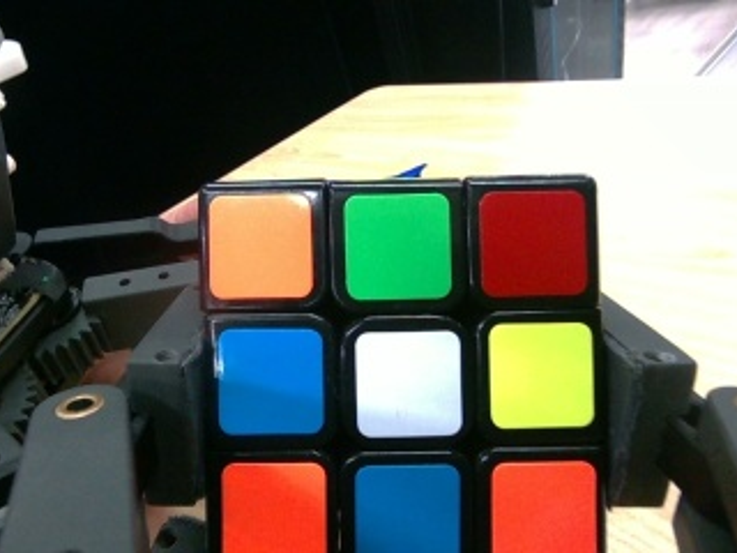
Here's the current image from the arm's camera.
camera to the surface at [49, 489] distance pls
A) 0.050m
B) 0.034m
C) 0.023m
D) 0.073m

A

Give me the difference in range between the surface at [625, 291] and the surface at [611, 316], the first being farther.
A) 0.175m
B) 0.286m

A

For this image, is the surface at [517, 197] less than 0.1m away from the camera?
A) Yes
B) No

A

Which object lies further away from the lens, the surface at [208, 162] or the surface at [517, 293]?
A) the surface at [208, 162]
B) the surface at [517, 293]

A

